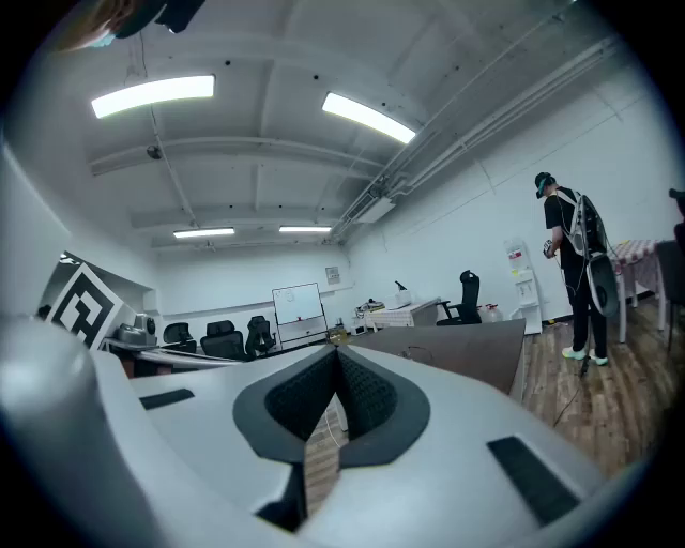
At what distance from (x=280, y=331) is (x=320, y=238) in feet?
9.565

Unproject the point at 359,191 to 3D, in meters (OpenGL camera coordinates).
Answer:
(0.493, 1.797, -3.566)

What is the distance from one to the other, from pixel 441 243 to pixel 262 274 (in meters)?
4.349

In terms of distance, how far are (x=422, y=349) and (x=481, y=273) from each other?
2.199 m

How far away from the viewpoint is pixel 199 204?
2.565 m

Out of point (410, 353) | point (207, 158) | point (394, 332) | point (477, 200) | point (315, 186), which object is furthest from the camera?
point (315, 186)

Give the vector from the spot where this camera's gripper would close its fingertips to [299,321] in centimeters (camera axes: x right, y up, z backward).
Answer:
(-108.2, -145.5, -425.4)

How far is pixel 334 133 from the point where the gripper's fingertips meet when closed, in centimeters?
295.7

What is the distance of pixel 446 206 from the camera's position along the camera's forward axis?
2485 mm

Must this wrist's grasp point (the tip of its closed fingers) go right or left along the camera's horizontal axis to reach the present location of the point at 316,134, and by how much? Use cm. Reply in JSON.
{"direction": "left", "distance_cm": 32.6}

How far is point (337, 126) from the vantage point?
201.7 centimetres

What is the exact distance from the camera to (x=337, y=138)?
222.7 cm

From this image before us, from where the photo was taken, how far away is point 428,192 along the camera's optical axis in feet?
9.089

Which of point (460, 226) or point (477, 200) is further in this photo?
point (460, 226)

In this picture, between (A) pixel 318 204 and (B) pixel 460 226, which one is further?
(A) pixel 318 204

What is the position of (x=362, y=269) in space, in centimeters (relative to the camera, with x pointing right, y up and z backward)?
(74.3, -3.8, -491.8)

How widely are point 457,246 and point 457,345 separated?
2.342 meters

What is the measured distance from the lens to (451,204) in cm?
241.4

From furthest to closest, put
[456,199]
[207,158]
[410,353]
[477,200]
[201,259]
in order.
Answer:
[201,259] → [456,199] → [477,200] → [207,158] → [410,353]

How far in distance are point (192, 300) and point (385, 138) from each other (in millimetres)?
5623

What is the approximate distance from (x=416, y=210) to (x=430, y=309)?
2.034 m

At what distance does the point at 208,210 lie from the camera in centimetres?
278.2

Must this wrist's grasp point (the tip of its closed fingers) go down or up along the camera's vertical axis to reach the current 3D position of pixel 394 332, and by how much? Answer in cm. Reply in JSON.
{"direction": "down", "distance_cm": 51.2}

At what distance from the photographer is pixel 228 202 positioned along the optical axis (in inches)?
111.93

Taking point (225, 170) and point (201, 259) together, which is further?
point (201, 259)

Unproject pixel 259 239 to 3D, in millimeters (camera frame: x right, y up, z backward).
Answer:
(-2103, 771, -4077)

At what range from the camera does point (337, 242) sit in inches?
217.97
